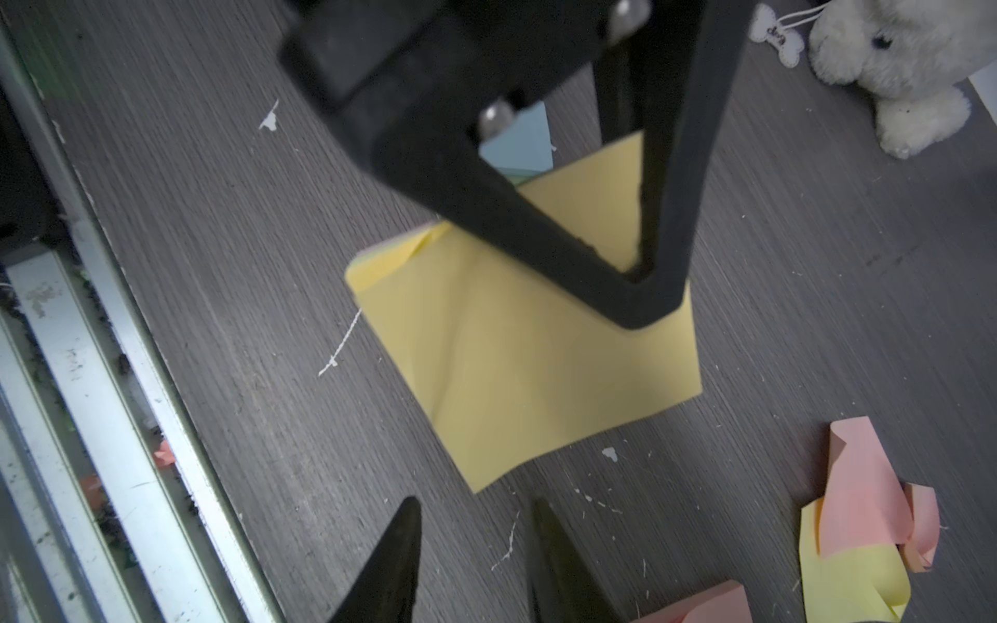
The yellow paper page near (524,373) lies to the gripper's right.
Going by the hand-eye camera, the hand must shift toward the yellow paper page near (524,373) up.
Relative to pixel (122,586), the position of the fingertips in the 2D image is higher.
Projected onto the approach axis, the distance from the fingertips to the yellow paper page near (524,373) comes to 1.9 cm.
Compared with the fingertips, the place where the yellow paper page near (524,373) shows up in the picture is higher.
